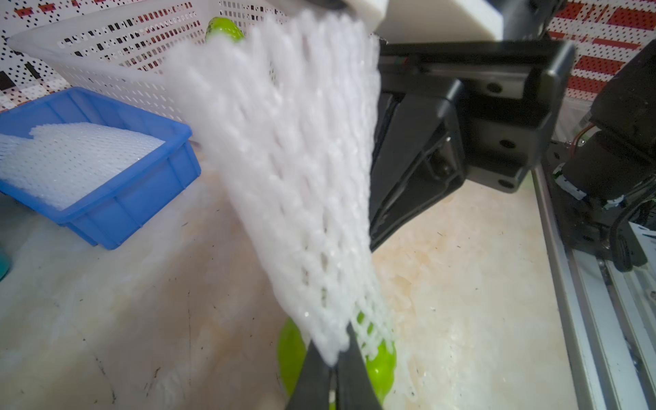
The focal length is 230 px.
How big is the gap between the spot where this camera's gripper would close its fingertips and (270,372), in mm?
110

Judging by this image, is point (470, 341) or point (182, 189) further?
point (182, 189)

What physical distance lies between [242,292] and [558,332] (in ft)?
0.912

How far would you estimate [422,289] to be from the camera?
0.707 feet

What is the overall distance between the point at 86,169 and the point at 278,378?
0.251 m

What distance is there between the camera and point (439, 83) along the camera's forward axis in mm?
97

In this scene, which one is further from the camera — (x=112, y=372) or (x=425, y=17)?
(x=112, y=372)

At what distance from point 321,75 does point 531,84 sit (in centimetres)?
8.5

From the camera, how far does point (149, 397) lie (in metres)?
0.158

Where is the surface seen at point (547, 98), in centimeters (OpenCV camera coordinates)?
(7.9, -3.6, 8.4)

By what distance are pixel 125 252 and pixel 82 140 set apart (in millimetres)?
131

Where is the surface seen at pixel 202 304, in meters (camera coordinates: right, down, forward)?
(-0.110, 0.082, 0.196)

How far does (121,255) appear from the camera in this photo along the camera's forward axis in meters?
0.220

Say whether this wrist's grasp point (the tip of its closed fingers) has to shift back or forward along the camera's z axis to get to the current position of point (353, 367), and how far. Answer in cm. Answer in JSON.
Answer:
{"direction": "back", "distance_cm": 2.7}

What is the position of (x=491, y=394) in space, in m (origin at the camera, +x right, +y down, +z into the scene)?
(0.118, 0.133, 0.170)

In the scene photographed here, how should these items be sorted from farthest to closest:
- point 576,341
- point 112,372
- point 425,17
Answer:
point 576,341 > point 112,372 > point 425,17

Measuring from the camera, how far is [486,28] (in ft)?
0.276

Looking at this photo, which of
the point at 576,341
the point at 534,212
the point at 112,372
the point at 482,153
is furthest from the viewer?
the point at 534,212

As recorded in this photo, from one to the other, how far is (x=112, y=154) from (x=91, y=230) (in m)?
0.085

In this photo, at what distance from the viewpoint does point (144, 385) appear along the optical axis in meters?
0.161

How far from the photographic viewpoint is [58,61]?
24.6 cm

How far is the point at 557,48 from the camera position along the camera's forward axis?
3.08 inches

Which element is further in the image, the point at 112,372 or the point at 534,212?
the point at 534,212

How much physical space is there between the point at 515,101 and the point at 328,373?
0.382 ft

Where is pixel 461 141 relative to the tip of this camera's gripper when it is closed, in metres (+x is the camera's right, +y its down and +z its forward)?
(0.062, -0.078, 0.016)

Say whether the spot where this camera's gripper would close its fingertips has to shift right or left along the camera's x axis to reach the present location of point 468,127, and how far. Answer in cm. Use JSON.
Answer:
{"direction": "right", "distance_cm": 6.5}

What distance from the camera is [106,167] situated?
227mm
